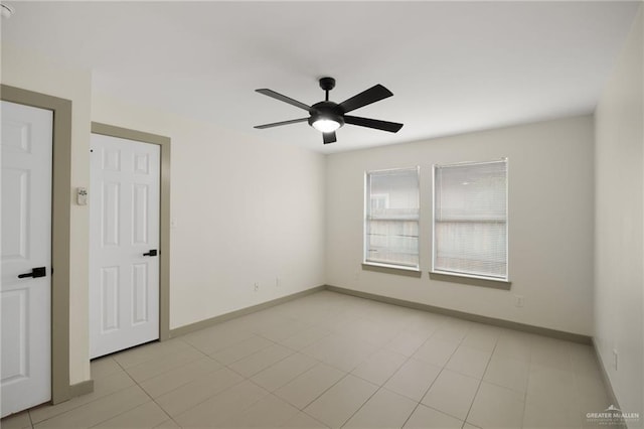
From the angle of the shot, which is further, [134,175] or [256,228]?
[256,228]

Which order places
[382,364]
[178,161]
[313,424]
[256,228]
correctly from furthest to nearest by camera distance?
[256,228] → [178,161] → [382,364] → [313,424]

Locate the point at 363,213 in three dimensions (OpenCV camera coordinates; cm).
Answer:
(73, -1, 516)

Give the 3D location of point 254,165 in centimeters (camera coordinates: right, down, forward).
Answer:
(-100, -72, 434)

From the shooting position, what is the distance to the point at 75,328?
231 cm

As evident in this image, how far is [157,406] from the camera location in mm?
2189

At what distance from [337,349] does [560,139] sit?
3.50 meters

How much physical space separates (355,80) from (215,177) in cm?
226

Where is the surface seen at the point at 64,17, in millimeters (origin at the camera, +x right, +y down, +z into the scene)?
(-1549, -1186, 1773)

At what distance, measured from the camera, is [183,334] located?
3484 millimetres

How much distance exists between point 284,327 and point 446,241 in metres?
2.60

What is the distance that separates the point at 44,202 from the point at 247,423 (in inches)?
85.7

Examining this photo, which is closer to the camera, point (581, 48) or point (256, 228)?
point (581, 48)

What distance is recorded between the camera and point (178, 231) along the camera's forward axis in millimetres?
3488

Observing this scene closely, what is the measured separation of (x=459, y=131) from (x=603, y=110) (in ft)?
4.90

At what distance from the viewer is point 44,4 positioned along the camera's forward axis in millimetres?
1661

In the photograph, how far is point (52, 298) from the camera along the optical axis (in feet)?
7.26

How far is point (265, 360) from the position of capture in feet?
9.54

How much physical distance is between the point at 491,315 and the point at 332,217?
9.61ft

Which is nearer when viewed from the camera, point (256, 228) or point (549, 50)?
point (549, 50)

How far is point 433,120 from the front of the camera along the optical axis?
354 centimetres

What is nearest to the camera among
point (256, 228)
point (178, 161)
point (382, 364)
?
point (382, 364)

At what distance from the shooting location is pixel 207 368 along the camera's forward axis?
108 inches
